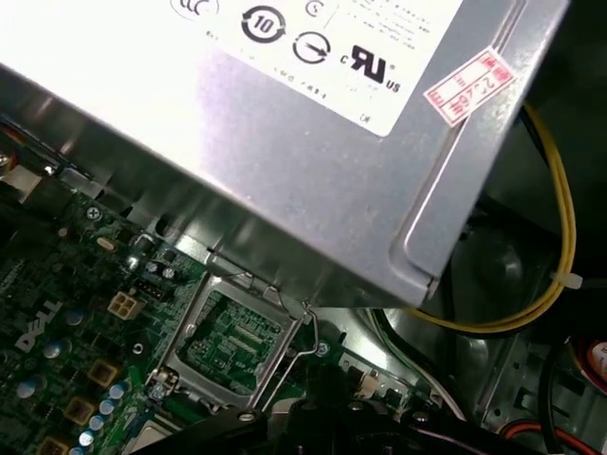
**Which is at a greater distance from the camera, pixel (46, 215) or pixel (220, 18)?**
Pixel (46, 215).

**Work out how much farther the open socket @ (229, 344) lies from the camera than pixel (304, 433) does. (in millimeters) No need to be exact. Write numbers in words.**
Eighty-eight millimetres.

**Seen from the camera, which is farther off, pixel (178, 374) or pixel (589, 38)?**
Pixel (178, 374).

